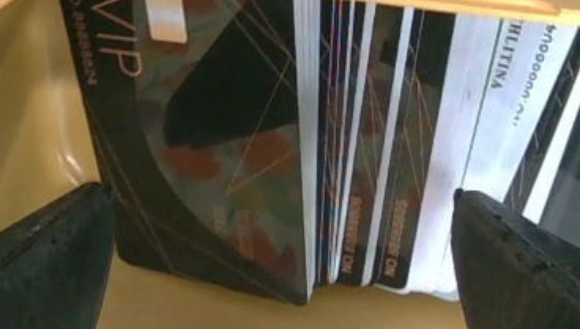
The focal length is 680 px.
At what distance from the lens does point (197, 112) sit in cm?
14.7

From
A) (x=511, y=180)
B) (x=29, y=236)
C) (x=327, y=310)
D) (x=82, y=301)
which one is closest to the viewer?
(x=29, y=236)

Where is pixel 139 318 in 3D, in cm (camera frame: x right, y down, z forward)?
(-3.8, 3.8, 17.4)

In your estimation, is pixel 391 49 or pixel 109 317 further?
pixel 109 317

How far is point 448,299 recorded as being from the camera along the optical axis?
0.182 m

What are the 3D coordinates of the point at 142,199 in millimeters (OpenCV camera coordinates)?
(-36, 8, 168)

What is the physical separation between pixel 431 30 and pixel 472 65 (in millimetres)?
12

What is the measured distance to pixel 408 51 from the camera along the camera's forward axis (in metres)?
0.137

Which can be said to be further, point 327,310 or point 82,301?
point 327,310

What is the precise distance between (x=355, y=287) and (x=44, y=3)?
0.104m

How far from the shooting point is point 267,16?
0.425 ft

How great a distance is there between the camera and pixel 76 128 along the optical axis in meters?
0.170

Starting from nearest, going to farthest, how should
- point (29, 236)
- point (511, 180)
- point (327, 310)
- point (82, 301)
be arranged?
point (29, 236), point (82, 301), point (511, 180), point (327, 310)

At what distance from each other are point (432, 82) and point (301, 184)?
0.037 m

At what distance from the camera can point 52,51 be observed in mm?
155

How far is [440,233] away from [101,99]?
0.283ft

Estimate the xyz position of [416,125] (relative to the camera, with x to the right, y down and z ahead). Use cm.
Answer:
(2.8, -0.9, 14.8)

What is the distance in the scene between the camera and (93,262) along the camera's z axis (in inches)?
5.34

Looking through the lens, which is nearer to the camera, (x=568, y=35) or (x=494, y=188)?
(x=568, y=35)

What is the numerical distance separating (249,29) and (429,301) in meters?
0.092

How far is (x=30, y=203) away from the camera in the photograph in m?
0.166

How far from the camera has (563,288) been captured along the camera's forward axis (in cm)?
8.8

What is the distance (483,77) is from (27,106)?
0.334 ft
